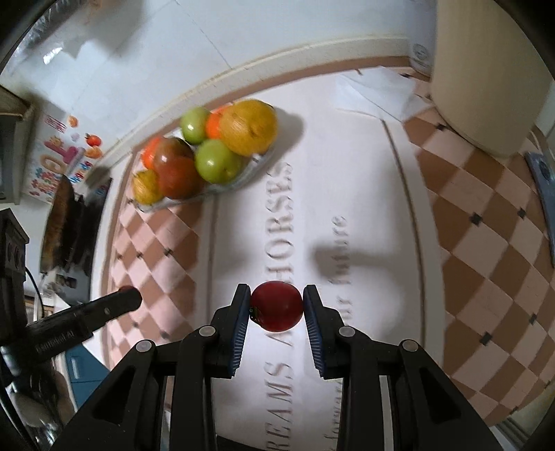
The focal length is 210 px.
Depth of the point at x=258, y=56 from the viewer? That's 0.278 m.
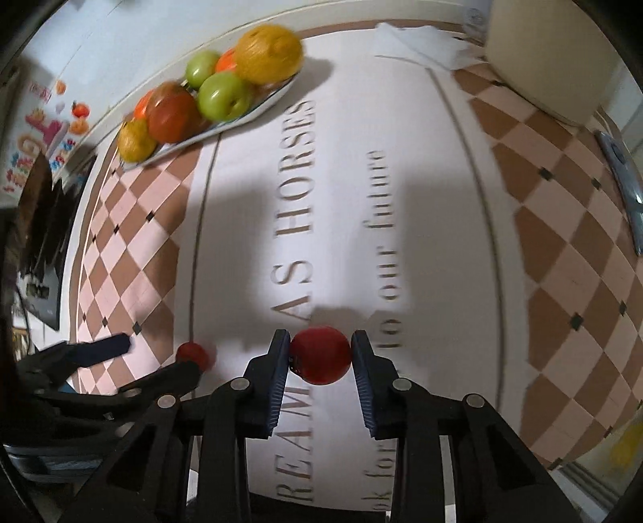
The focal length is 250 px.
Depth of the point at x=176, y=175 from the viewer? That's 0.225 m.
